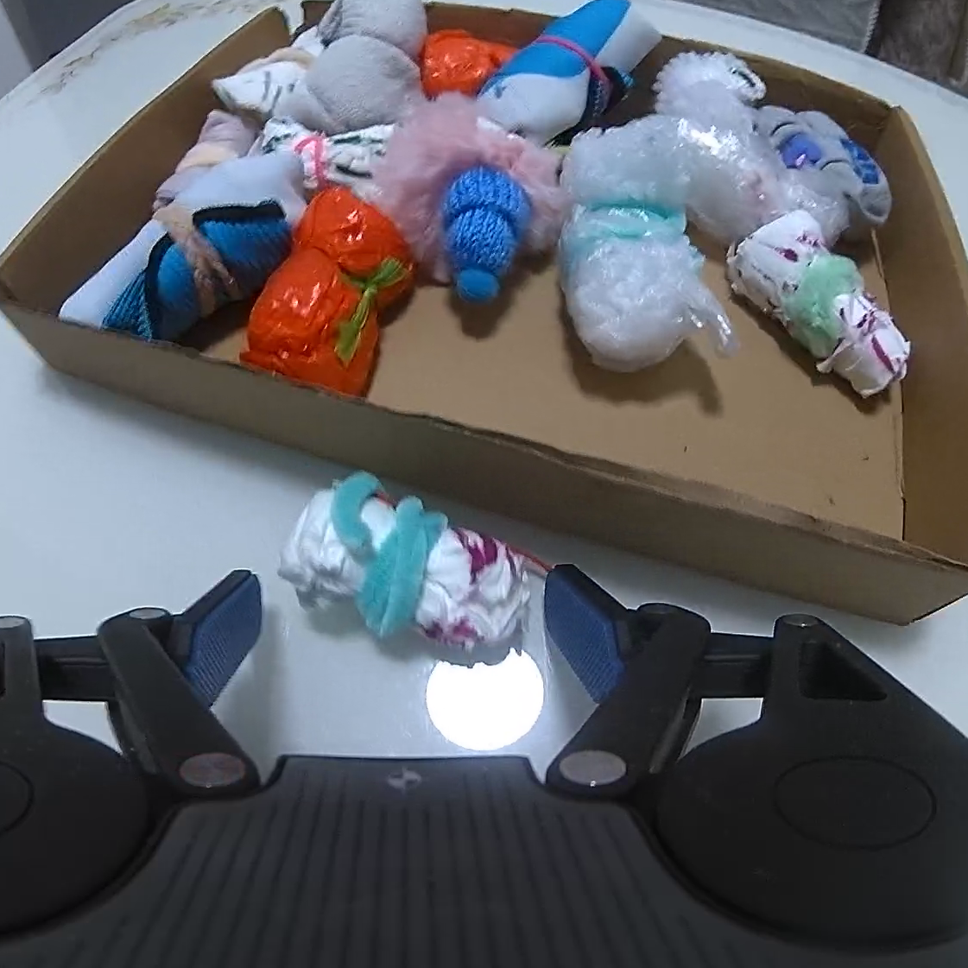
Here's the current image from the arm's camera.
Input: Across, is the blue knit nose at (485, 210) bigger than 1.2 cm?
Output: Yep.
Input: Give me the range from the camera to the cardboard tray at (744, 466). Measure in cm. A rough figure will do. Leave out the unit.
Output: 17
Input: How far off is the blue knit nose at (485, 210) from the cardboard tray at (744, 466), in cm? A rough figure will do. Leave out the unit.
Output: 11
